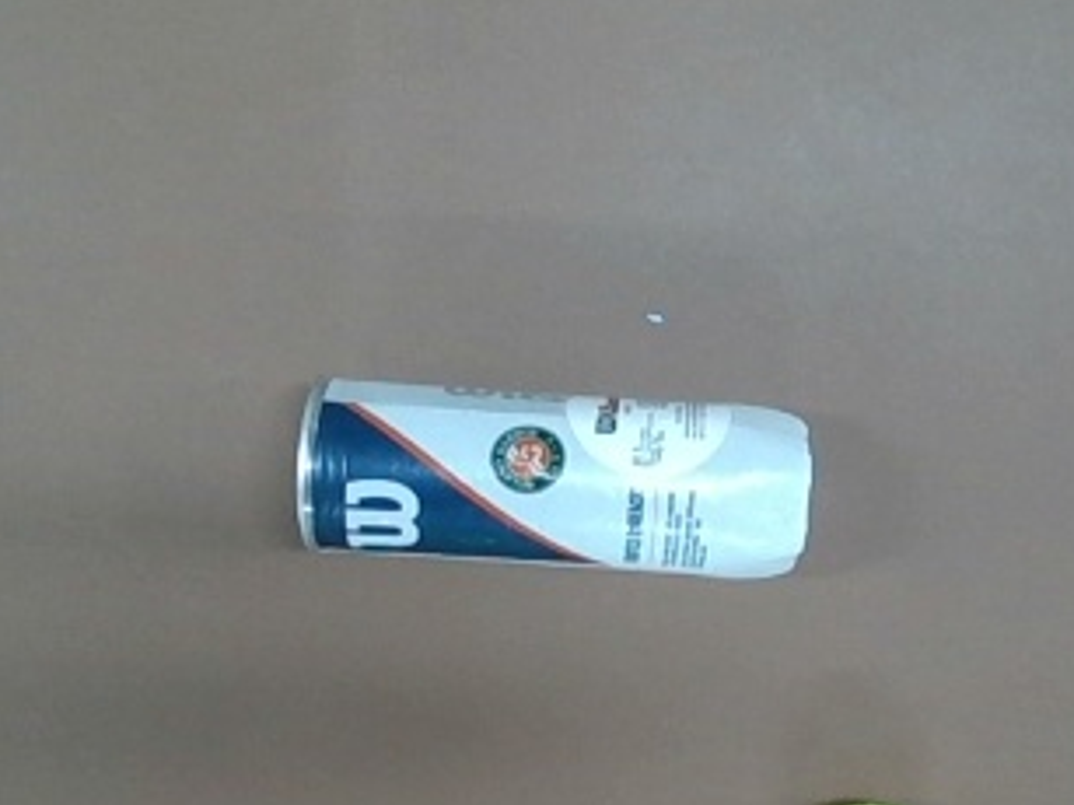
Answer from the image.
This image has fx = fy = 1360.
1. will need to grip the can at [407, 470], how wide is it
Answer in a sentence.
Side to side, the width of the can at [407, 470] is about 2.8 in.
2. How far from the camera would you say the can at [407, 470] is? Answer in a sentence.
The can at [407, 470] appears at a camera distance of 21.8 in.
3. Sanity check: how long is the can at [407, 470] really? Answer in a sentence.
The overall length of the can at [407, 470] works out to 8.3 in.
